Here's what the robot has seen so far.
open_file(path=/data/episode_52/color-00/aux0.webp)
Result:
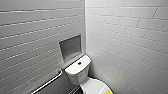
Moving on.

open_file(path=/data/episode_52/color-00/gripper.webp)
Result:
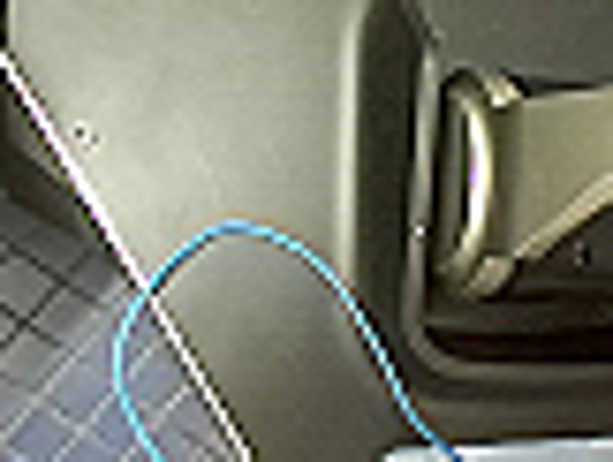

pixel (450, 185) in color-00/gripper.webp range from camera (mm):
348
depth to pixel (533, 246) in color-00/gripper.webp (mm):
296
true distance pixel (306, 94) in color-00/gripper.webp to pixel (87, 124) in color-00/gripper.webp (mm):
119
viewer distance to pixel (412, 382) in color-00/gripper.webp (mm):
389
